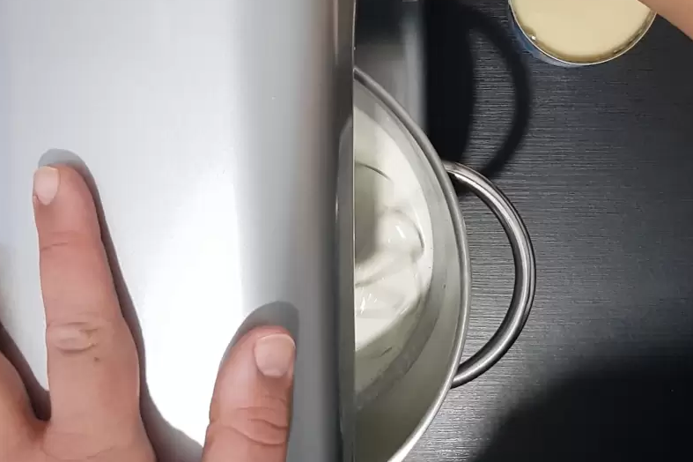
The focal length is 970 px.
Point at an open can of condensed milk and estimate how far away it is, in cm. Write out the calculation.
Position in the image: (571, 19)
Edges: (508, 2), (642, 38)
Apparent size = √((642 − 508)² + (38 − 2)²) = 139 px
Real size ≈ 7.1 cm
Depth = focal length × real size ÷ apparent size = 970 × 7.1 ÷ 139 = 49.5 cm
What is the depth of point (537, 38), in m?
0.494
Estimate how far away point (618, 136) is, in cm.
51.1
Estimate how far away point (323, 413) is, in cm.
31.2
